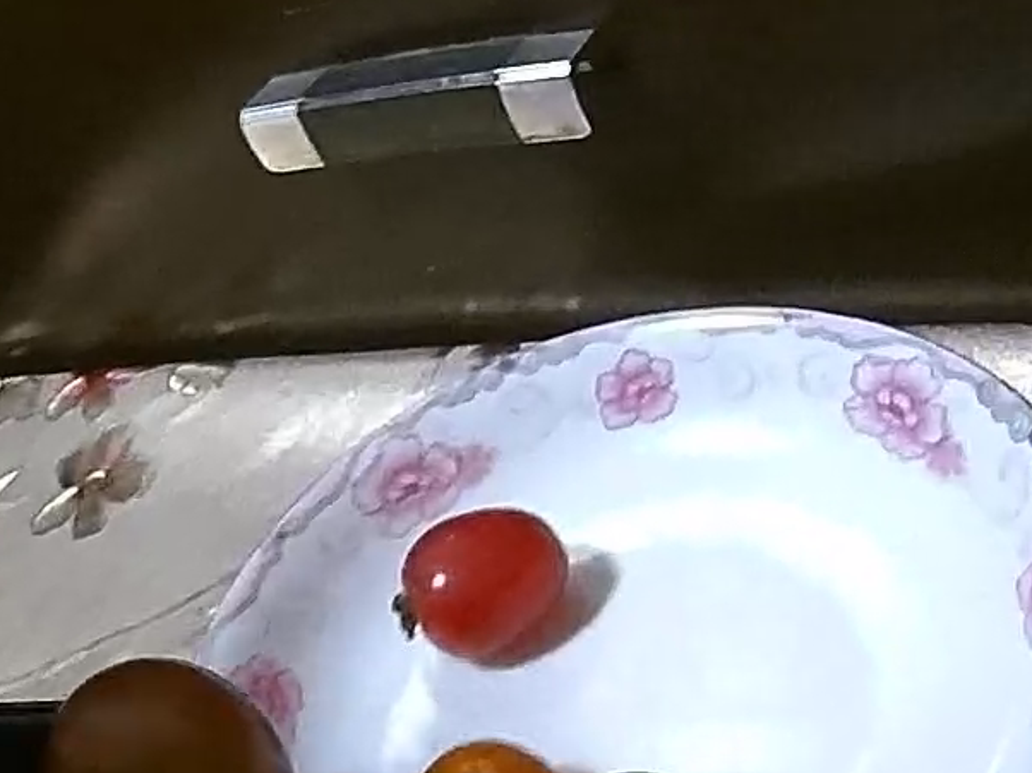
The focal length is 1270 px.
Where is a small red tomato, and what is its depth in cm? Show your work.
Position in the image: (486, 575)
Endpoints: (405, 562), (562, 602)
Span in pixels = √((562 - 405)² + (602 - 562)²) = 162 px
True span ≈ 3.3 cm
Depth = focal length × true span / span in pixels = 1270 × 3.3 / 162 = 25.9 cm
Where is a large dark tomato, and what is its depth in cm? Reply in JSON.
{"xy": [153, 737], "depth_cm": 17.4}
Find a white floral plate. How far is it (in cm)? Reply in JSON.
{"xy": [858, 621], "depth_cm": 24.5}
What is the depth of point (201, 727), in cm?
17.7
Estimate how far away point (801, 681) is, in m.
0.241
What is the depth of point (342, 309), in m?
0.347
